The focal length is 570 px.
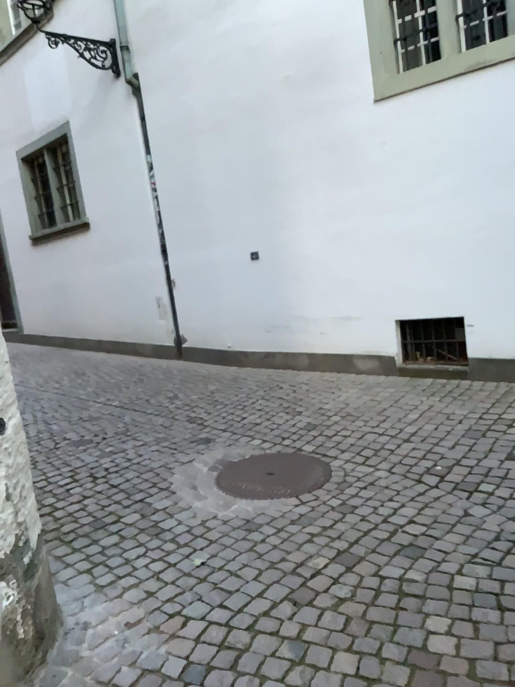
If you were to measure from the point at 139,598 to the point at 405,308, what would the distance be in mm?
3434

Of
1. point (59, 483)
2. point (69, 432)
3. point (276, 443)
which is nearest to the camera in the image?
point (59, 483)

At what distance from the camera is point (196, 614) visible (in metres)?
2.22

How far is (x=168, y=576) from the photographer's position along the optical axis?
250cm

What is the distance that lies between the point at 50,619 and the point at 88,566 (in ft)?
1.86

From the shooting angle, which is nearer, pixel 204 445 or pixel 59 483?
pixel 59 483

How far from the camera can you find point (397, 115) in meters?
4.70

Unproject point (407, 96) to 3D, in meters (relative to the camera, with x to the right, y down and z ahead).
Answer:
(1.22, -1.92, 4.60)

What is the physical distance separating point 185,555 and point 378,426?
6.28 feet

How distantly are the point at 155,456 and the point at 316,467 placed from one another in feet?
3.80

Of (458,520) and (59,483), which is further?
(59,483)

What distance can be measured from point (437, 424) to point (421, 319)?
1197 millimetres

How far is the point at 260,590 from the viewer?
2.33m

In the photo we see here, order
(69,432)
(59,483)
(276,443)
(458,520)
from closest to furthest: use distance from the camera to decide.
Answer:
(458,520), (59,483), (276,443), (69,432)

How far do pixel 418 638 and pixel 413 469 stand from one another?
4.80 feet

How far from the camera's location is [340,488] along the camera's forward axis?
3.25 meters

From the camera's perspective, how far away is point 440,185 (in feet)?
15.0

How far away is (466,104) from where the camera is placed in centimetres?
433

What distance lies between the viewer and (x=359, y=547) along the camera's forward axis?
8.48 feet

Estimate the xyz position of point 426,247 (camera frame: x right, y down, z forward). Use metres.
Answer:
(1.41, -0.74, 4.74)

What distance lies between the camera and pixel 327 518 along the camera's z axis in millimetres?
2908

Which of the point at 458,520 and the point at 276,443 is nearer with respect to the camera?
the point at 458,520

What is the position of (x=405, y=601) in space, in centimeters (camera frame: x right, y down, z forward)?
(56, 100, 217)
